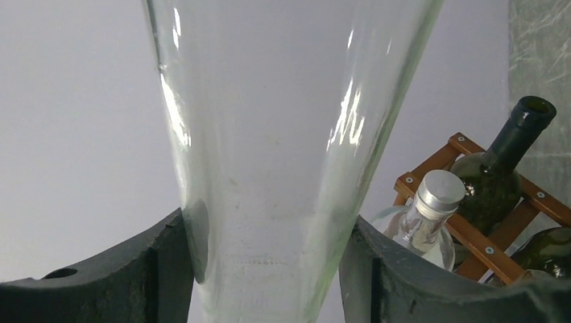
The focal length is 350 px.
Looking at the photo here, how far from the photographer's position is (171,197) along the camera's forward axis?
0.643m

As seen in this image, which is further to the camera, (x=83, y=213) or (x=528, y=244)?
(x=83, y=213)

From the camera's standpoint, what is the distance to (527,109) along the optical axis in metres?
0.293

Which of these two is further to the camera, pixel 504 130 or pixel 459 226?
pixel 459 226

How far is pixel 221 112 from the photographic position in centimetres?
10.3

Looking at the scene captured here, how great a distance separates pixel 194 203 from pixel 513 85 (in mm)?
677

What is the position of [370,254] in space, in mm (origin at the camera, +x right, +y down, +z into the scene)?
(23, 25, 94)

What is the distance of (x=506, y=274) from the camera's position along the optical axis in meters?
0.314

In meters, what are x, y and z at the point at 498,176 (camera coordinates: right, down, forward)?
(0.210, 0.015, 0.339)

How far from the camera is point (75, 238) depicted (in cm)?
64.0

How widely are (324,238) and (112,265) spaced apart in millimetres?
71

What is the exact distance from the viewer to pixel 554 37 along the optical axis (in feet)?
1.694

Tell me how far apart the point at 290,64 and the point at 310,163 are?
0.105ft

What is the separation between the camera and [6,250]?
0.643 meters

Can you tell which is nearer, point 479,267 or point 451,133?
point 479,267

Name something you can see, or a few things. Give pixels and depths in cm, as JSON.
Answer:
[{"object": "wine rack", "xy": [471, 236], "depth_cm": 34.0}]

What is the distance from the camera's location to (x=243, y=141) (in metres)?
0.108

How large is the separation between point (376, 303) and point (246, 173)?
0.054m
